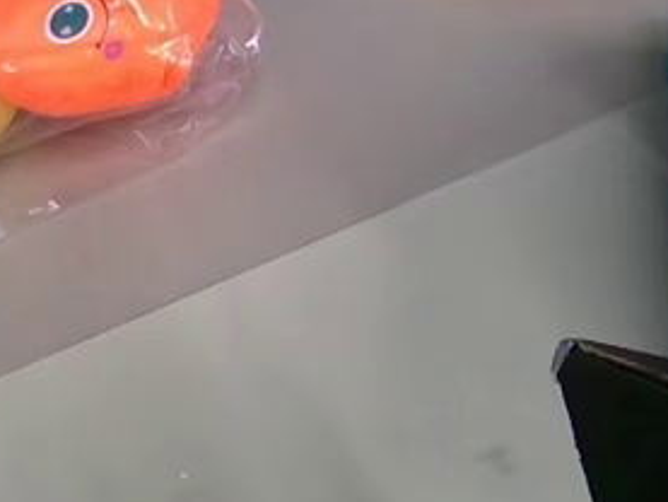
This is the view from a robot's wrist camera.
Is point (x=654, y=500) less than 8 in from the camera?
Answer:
yes
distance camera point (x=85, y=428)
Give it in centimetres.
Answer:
26.8 cm
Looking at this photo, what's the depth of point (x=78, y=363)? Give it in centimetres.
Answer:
28.5 cm
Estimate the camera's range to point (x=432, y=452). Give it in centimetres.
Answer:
26.5 cm
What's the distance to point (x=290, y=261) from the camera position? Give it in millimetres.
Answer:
316 mm
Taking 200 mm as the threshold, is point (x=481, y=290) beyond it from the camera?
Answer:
yes
